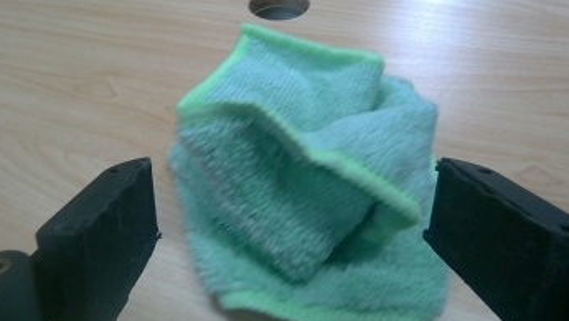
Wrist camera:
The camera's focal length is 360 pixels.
What's the depth to the crumpled green terry cloth at (x=309, y=181)?
Answer: Approx. 0.133 metres.
please estimate depth for the surface at (x=259, y=315)
Answer: Approx. 0.146 metres.
Depth estimate for the surface at (x=258, y=81), please.
Answer: Approx. 0.143 metres.
